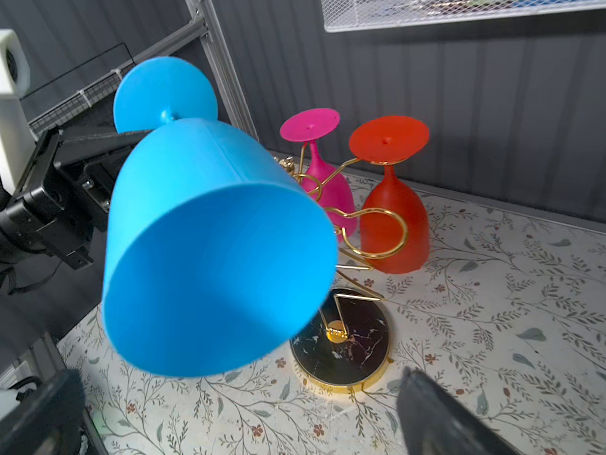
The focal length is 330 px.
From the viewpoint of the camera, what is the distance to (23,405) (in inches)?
2.60

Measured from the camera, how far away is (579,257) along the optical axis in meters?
0.575

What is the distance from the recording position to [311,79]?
2.469 ft

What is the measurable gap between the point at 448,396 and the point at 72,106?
2.479 feet

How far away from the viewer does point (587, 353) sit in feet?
1.609

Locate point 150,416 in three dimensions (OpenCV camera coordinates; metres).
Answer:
(-0.256, 0.294, 0.525)

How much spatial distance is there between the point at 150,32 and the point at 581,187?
87.2cm

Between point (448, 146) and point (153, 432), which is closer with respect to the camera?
point (153, 432)

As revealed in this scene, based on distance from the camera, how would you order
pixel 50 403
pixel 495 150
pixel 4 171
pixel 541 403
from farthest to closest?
pixel 495 150
pixel 541 403
pixel 4 171
pixel 50 403

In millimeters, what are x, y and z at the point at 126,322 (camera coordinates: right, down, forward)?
(-55, 27, 94)

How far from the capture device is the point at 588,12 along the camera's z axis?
45.7 cm

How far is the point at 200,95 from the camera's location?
0.216 meters

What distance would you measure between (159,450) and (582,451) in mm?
522

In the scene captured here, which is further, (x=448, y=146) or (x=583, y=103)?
(x=448, y=146)

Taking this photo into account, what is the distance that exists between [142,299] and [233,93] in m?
0.915

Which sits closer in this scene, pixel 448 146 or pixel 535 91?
pixel 535 91

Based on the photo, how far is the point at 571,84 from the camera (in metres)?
0.518

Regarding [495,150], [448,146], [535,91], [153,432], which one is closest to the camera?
[153,432]

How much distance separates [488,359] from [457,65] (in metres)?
0.417

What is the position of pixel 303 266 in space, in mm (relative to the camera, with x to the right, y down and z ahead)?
(-1, 13, 122)

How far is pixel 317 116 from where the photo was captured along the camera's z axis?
42.9 cm

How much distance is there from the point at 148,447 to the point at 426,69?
2.437 ft

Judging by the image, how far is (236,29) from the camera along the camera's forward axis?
2.526 feet
